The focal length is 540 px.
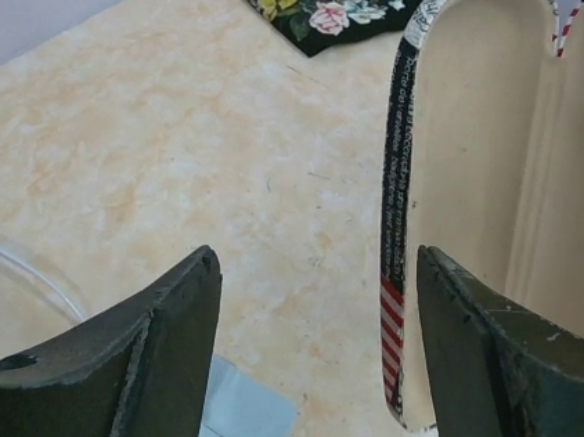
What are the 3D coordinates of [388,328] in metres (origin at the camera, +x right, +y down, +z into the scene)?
(0.032, 0.036, 0.178)

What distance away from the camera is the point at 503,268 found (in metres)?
0.190

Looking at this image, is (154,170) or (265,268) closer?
(265,268)

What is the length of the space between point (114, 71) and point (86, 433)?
638 mm

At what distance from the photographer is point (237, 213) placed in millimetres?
556

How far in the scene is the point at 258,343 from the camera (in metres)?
0.491

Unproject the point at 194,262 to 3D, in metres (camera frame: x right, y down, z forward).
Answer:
(-0.023, 0.010, 0.133)

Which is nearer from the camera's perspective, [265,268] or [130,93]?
[265,268]

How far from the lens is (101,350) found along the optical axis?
0.082 m

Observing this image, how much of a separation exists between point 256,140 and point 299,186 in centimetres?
7.6

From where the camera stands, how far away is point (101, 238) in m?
0.535

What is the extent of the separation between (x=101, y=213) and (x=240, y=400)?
231 mm

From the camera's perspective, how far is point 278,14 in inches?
26.96

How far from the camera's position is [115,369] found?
7.7 centimetres

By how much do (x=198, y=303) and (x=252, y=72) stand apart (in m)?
0.567

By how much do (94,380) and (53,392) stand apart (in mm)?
11

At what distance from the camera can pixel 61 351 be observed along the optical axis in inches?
3.18

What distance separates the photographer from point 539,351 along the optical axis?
7.8 cm

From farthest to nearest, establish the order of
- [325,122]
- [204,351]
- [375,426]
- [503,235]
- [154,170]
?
1. [325,122]
2. [154,170]
3. [375,426]
4. [503,235]
5. [204,351]

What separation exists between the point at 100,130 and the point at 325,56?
28.7cm

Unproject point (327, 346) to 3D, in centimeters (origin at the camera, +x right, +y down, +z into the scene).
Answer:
(3.2, 11.5, 49.3)

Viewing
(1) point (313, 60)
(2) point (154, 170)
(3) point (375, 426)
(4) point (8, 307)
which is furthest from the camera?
(1) point (313, 60)

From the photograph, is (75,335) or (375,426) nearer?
(75,335)
